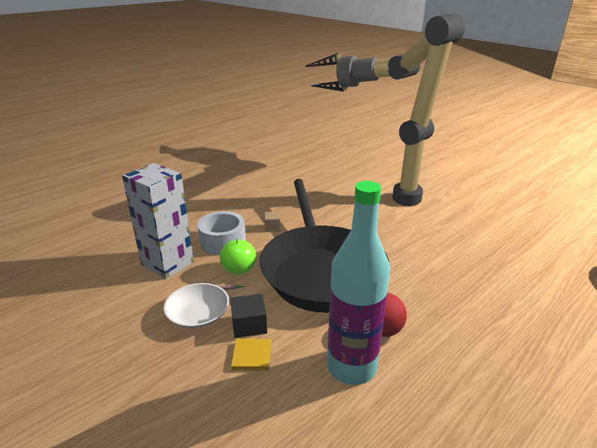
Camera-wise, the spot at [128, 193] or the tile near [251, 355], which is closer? The tile near [251, 355].
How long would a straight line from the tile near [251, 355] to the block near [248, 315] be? About 2.4 inches.
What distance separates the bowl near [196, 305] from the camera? About 31.9 inches.
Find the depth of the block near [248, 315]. About 28.9 inches.
